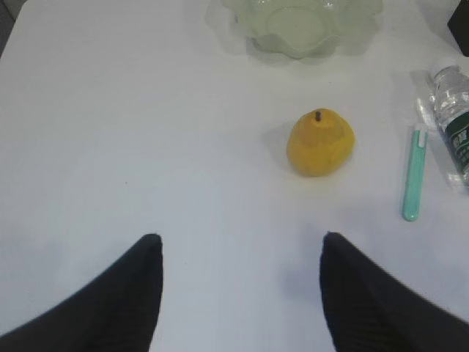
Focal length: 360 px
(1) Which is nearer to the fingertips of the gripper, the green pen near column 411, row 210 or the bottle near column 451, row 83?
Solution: green pen
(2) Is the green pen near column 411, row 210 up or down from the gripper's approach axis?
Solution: down
